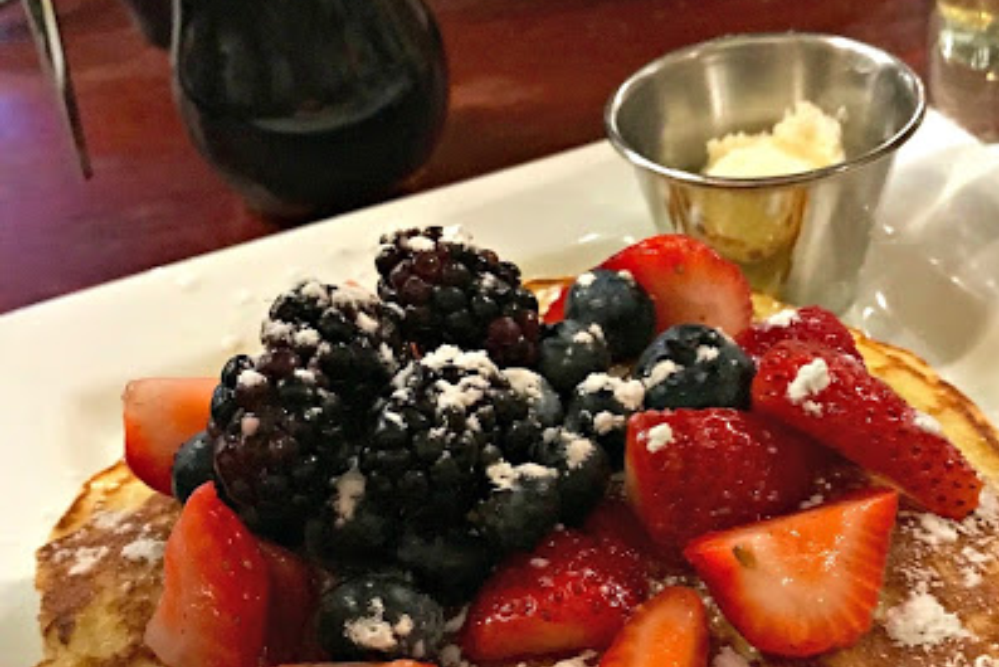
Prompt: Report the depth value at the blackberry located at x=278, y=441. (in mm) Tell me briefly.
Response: 250 mm from the camera.

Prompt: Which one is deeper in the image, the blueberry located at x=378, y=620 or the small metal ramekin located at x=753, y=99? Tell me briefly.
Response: the small metal ramekin

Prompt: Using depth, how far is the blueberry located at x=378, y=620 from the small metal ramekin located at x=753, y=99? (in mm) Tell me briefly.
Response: About 168 mm.

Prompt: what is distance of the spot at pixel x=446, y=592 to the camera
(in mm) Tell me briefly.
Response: 260 mm, roughly.

